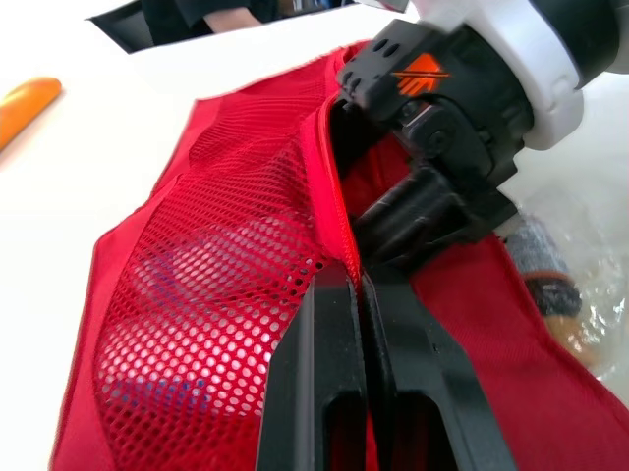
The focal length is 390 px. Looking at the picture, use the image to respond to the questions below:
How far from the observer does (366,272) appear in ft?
0.28

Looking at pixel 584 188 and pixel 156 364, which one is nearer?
pixel 156 364

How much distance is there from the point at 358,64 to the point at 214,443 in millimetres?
122

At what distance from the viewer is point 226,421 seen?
0.11 metres

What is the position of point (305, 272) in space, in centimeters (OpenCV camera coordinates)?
(-0.3, 1.1, 11.5)

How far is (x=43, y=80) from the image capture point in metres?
0.50

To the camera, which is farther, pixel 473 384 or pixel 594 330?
pixel 594 330

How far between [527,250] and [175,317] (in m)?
0.14

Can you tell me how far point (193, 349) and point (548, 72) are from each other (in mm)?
130

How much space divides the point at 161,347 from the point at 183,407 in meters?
0.02

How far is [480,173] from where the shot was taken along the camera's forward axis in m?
0.12

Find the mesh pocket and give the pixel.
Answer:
[215, 294]

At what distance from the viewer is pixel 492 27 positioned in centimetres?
10.1

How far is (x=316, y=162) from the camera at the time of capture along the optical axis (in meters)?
0.12

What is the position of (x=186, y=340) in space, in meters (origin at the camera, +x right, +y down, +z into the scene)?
(-0.041, 0.033, 0.122)

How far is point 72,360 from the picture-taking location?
0.16 meters

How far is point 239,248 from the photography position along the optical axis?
0.440 ft
